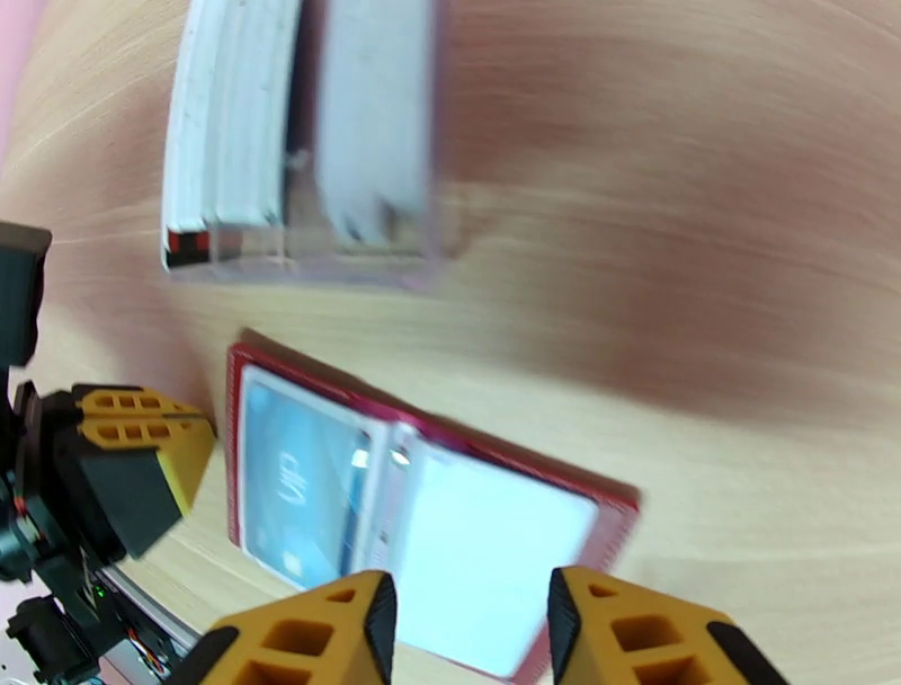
Input: If the blue credit card located at <304, 469> and the red wallet are sorted by x with reverse=True, which ends up last, the red wallet or the blue credit card located at <304, 469>?
Output: the blue credit card
Input: Which horizontal direction in the image must a gripper holding the blue credit card located at <304, 469> go to deliver it to the red wallet, right or left?
Output: right
